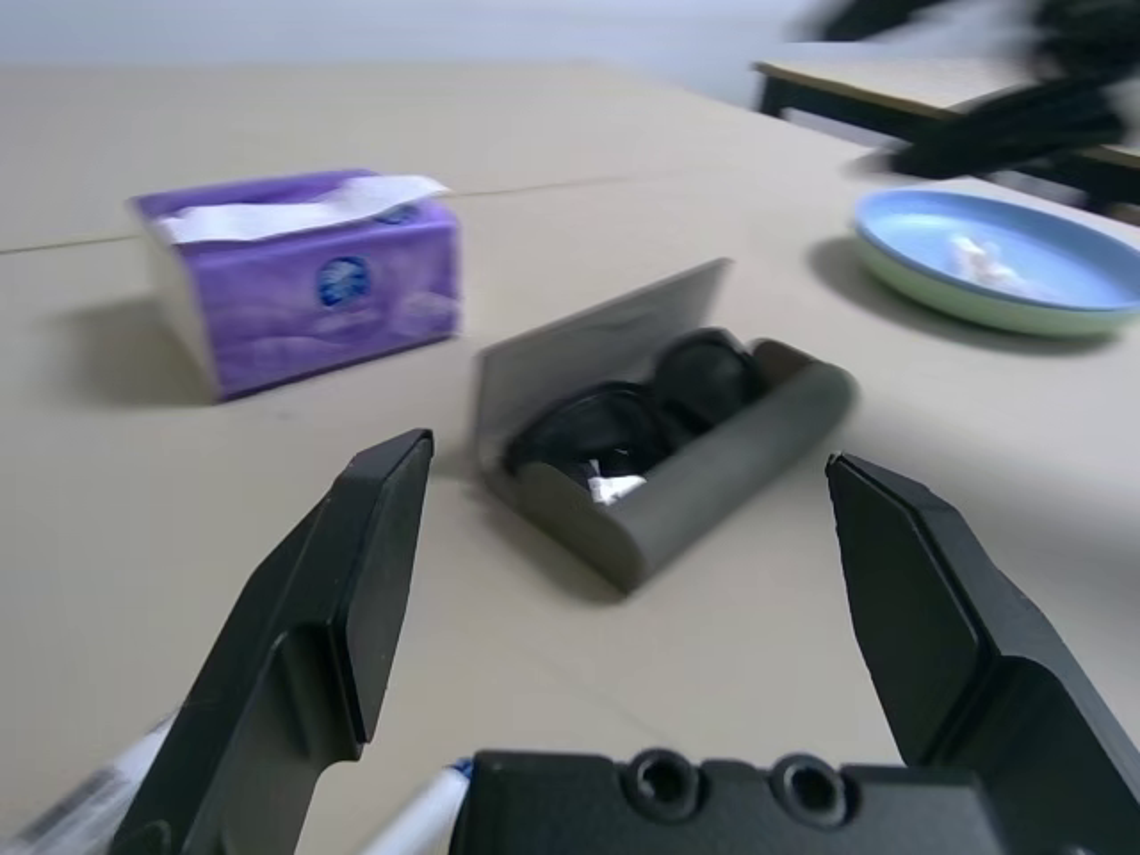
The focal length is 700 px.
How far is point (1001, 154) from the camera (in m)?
0.230
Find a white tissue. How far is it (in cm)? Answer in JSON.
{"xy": [366, 196], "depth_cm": 31.4}
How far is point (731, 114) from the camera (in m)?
0.807
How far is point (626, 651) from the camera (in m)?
0.212
